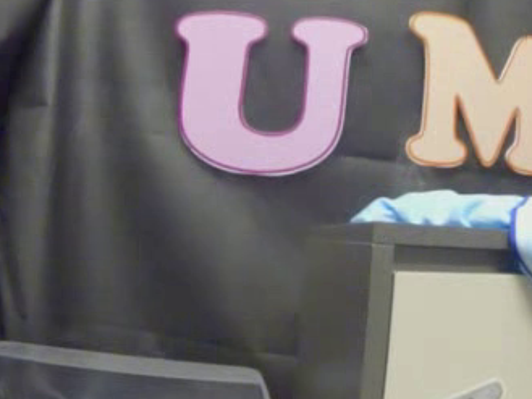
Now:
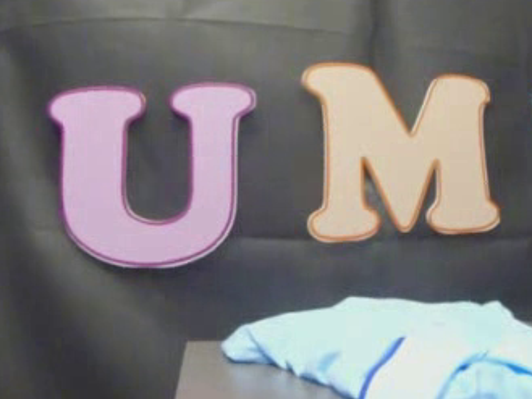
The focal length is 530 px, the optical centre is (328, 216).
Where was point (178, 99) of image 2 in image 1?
[299, 28]
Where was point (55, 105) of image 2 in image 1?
[183, 24]
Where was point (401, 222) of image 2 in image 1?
[484, 157]
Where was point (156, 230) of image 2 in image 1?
[267, 141]
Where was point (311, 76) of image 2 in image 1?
[417, 21]
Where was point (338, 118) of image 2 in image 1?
[438, 59]
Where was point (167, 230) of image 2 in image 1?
[277, 141]
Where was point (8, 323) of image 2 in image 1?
[112, 220]
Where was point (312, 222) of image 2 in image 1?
[410, 145]
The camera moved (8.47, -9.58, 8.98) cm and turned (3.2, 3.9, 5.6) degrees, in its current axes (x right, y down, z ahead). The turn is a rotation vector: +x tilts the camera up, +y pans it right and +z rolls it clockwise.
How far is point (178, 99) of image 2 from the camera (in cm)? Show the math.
Same point in image 1: (299, 28)
Lens distortion: too large to triangulate
Depth by eye ≈ 75.4 cm
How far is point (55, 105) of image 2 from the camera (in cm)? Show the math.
Same point in image 1: (183, 24)
Lens distortion: too large to triangulate
Depth by eye ≈ 70.9 cm
